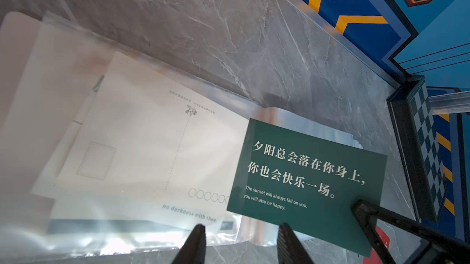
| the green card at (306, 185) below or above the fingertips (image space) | Above. |
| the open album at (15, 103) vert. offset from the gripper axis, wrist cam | Up: 4.1 cm. |
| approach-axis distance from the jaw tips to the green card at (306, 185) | 9.0 cm. |
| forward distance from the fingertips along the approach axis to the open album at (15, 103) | 5.8 cm. |
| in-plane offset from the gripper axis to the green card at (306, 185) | Right: 6.4 cm, down: 5.5 cm. |
